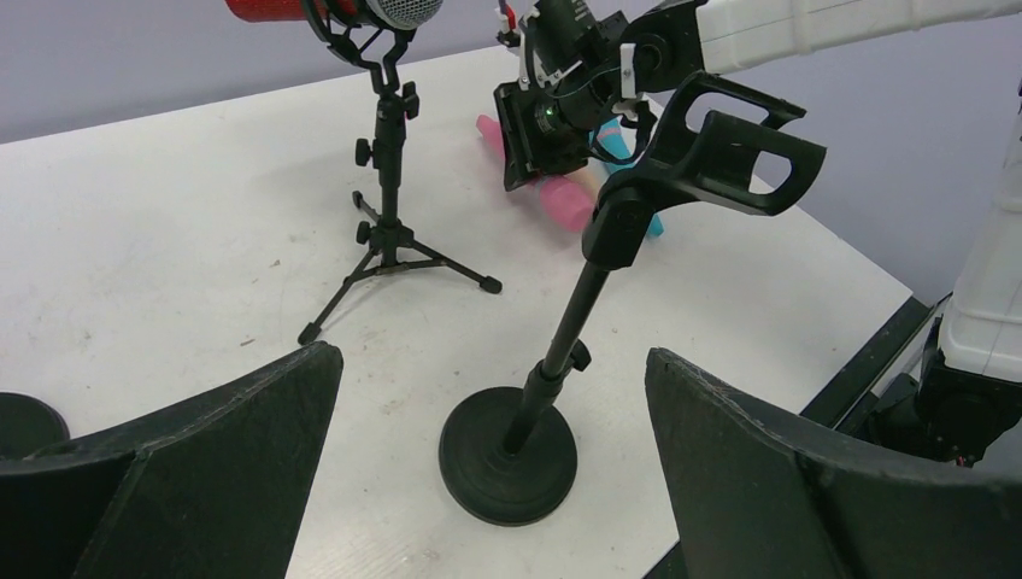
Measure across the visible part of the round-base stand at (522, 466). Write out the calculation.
Real size ≈ 11.4 cm
Opposite edges: (445, 423), (568, 491)
Size in the image = √((568 − 445)² + (491 − 423)²) = 141 px
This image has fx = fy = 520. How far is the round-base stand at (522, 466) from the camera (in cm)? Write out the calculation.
Distance from the camera = focal length × real size ÷ size in the image = 520 × 11.4 ÷ 141 = 42.0 cm
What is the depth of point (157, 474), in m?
0.073
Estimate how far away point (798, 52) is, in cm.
34.6
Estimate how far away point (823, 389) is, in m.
0.547
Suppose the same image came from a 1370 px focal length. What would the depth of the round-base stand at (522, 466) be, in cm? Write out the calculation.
Distance from the camera = focal length × real size ÷ size in the image = 1370 × 11.4 ÷ 141 = 110.8 cm
